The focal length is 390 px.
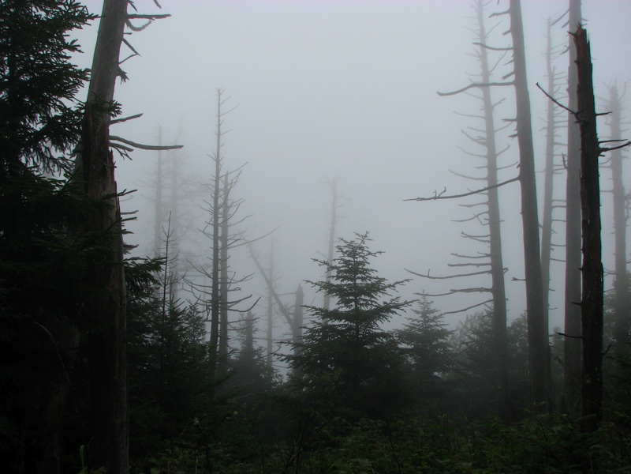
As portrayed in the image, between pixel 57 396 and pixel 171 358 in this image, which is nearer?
pixel 57 396

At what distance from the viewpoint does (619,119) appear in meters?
26.9

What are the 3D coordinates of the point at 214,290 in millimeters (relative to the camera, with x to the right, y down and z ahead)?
(-3819, 2022, 14789)

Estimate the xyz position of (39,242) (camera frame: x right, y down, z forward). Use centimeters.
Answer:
(-244, 5, 343)

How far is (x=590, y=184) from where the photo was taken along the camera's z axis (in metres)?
4.91

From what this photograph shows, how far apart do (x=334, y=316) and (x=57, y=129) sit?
6.56 metres

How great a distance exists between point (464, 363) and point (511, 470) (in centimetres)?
1237

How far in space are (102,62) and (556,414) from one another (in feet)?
27.4

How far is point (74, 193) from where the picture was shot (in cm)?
405

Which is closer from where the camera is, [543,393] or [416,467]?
[416,467]

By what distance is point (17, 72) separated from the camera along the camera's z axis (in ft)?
15.3

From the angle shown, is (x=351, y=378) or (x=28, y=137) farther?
(x=351, y=378)

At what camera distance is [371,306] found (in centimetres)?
938

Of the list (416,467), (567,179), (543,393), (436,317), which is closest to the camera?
(416,467)

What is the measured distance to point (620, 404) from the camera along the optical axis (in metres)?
4.56

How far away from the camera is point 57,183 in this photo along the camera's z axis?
3.95 meters

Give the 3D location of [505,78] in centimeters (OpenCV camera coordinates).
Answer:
(491, -410, 1009)

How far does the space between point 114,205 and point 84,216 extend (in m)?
0.37

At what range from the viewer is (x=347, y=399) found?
8.13 m

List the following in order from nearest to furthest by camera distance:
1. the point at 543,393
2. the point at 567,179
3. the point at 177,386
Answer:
1. the point at 177,386
2. the point at 543,393
3. the point at 567,179

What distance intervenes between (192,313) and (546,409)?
9.90 meters

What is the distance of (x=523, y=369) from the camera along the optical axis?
16.1 meters

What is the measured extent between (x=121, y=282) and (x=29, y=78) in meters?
2.73
